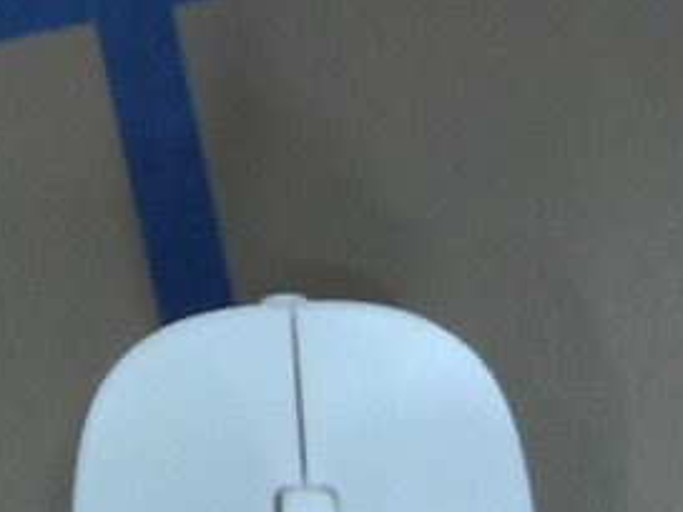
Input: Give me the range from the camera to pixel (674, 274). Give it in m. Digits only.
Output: 0.163
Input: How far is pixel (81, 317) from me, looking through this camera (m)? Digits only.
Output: 0.154
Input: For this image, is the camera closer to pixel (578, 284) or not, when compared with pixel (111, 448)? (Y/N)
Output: N
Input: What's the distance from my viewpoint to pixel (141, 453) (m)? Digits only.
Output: 0.139
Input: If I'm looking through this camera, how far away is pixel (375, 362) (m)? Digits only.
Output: 0.141
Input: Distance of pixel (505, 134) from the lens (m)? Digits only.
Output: 0.156
